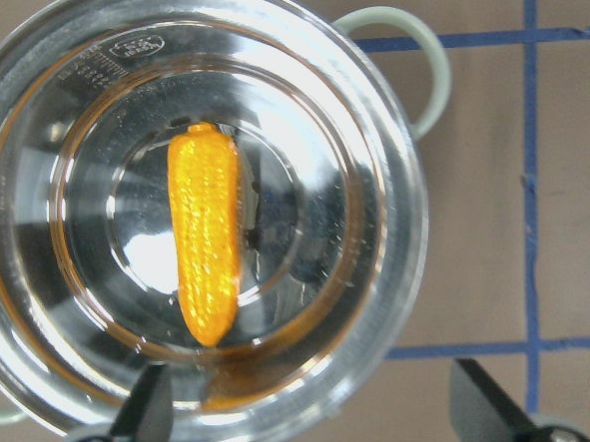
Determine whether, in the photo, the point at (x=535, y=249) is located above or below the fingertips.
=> In the photo, the point at (x=535, y=249) is above the fingertips.
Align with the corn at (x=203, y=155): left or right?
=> Left, that's it.
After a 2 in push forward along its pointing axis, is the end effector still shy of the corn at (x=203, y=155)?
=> Yes
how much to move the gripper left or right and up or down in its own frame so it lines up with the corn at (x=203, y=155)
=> Go 2.1 in to the left and 3.1 in up.
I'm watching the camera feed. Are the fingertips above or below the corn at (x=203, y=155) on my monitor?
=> The fingertips appear below the corn at (x=203, y=155) in the photo.
